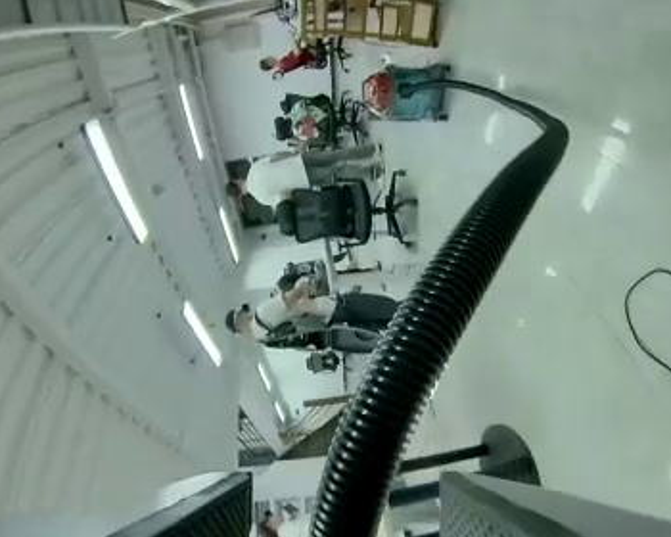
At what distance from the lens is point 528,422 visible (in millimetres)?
1029

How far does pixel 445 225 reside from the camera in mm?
1877

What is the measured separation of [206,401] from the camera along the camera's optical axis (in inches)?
161.81

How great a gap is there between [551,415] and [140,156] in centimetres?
478.3

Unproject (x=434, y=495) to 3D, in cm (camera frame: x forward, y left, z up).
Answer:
(93.7, -42.1, -92.9)

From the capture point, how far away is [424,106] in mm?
1670

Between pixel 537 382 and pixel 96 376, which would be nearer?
pixel 537 382

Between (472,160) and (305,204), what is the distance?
1.71 metres

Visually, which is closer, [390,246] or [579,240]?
[579,240]

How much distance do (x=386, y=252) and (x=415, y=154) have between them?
4.535 feet

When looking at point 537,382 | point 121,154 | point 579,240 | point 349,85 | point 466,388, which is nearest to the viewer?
point 579,240

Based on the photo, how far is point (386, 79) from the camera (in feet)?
5.21

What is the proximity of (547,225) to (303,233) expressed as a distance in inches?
88.71

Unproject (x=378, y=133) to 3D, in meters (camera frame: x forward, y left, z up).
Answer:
(3.288, -0.480, 1.556)

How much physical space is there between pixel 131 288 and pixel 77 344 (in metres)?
1.28

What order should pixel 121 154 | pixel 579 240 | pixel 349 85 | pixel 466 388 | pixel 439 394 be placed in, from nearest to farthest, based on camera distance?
pixel 579 240, pixel 466 388, pixel 439 394, pixel 121 154, pixel 349 85

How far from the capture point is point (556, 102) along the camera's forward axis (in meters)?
0.84

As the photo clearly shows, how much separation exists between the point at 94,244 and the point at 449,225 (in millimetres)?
3094

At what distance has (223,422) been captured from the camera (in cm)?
450.9

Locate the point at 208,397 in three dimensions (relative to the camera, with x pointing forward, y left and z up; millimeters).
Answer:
(4213, 2122, -2047)

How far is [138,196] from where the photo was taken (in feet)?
10.34

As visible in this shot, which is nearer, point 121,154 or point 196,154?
point 121,154

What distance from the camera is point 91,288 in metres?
2.25
